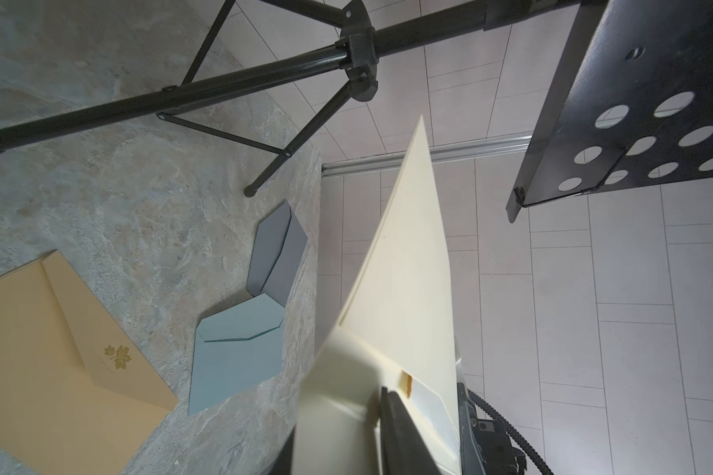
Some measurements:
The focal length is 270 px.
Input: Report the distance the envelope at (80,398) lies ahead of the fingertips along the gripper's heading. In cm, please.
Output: 10.9 cm
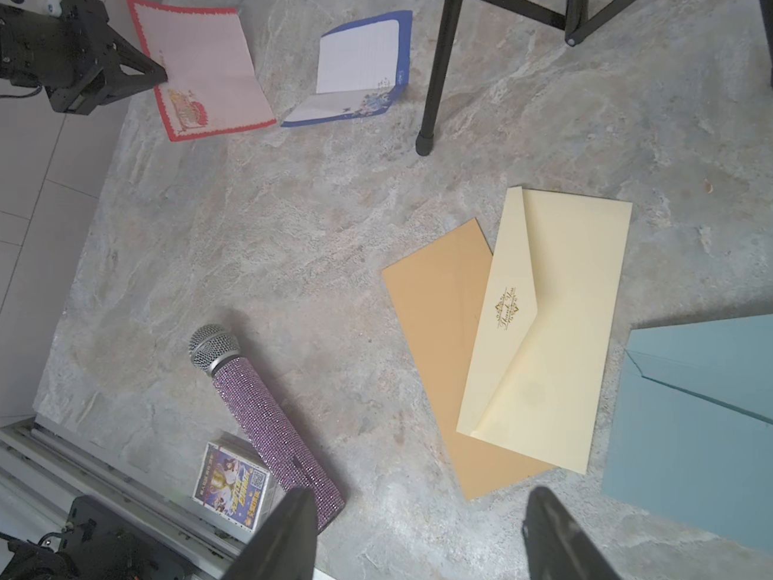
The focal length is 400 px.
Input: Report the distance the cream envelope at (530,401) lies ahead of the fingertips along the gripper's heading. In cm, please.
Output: 20.5 cm
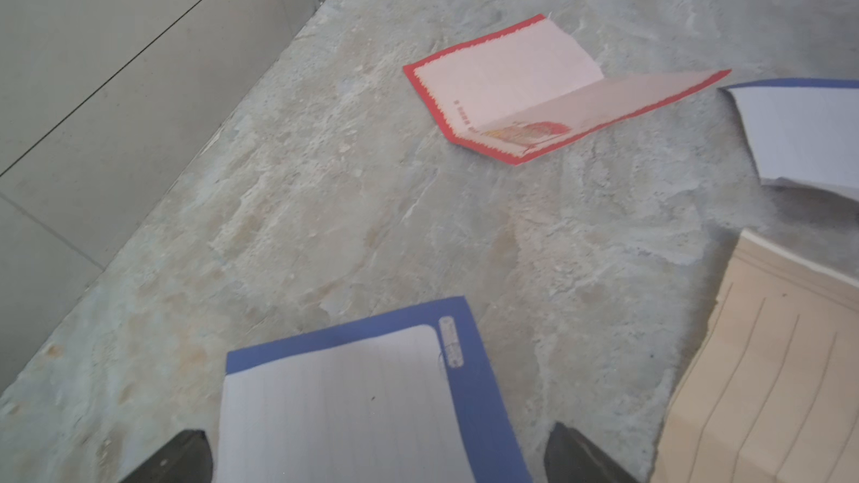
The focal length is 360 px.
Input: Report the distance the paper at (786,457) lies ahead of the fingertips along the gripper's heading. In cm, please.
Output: 2.3 cm
